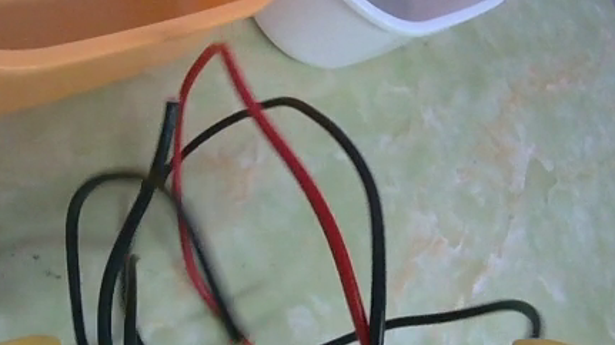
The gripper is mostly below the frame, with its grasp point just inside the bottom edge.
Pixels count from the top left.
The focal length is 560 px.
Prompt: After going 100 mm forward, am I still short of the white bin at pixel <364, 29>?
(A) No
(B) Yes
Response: B

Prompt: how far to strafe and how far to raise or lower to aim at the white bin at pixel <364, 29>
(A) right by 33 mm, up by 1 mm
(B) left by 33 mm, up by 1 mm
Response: A

